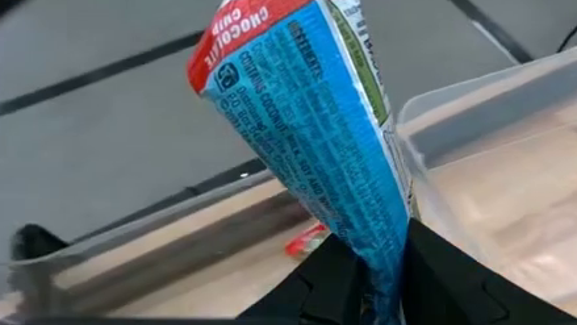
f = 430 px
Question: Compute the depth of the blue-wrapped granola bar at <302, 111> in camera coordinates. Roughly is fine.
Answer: 3 in

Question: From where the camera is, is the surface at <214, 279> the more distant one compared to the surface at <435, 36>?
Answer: no

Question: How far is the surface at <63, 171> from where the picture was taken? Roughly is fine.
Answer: 56 in

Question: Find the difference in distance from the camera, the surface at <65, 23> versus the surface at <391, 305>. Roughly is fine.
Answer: 69 in

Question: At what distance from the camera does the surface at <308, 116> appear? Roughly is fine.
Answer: 3 in

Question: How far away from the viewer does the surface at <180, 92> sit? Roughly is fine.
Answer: 61 in

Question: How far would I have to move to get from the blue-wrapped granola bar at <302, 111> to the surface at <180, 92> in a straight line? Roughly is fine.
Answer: 60 in

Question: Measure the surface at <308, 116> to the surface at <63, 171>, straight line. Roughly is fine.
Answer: 59 in

